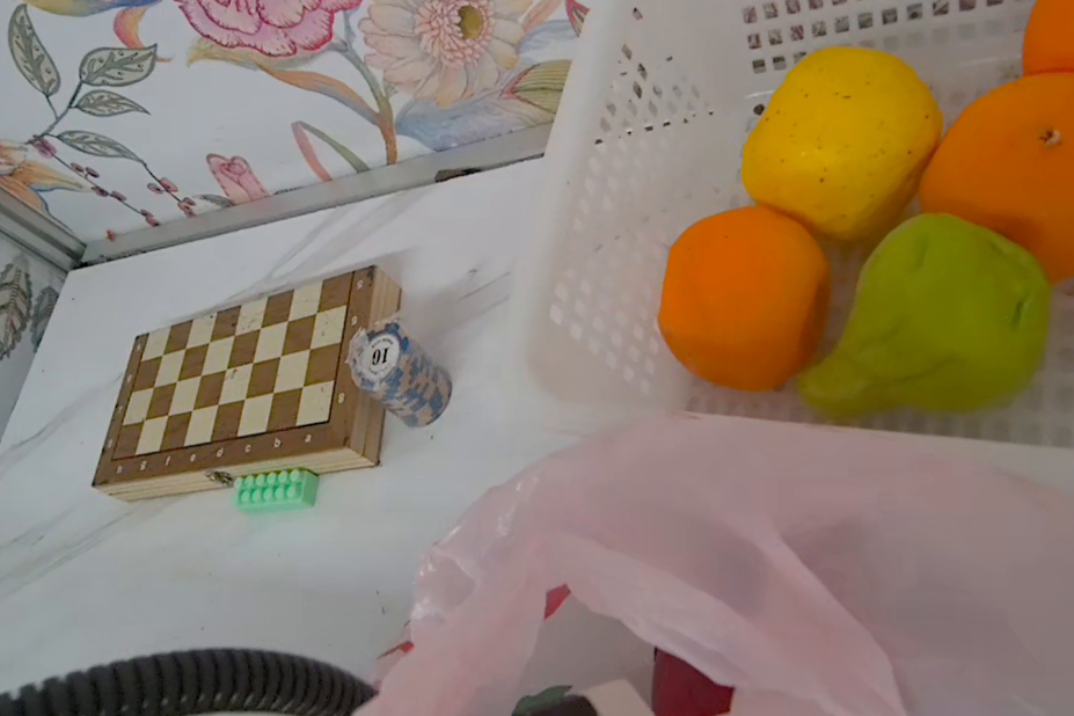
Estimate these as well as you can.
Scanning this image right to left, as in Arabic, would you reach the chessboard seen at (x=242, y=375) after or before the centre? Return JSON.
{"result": "after"}
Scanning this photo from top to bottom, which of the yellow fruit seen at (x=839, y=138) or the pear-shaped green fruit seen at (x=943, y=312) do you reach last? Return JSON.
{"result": "the pear-shaped green fruit"}
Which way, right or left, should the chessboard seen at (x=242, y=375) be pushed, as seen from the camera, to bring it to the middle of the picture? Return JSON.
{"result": "right"}
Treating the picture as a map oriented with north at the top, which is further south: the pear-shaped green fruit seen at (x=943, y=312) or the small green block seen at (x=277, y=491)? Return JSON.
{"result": "the small green block"}
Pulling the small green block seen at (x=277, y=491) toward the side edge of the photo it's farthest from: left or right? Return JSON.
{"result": "right"}
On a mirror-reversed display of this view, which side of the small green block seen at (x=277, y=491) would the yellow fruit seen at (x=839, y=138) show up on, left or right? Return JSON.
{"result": "left"}
